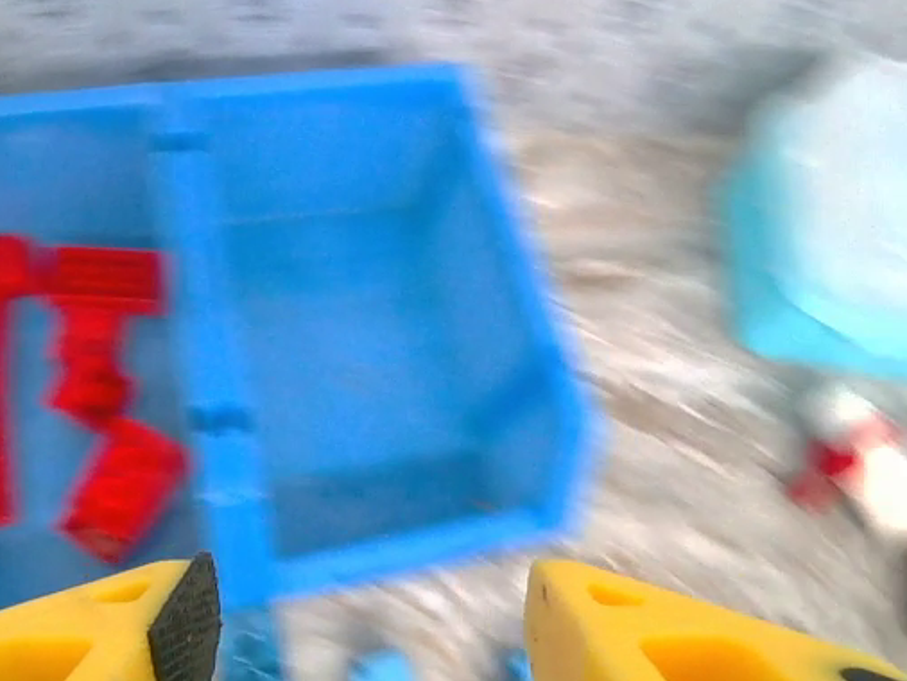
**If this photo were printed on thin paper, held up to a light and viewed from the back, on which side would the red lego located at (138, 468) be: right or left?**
right

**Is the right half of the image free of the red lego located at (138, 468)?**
yes

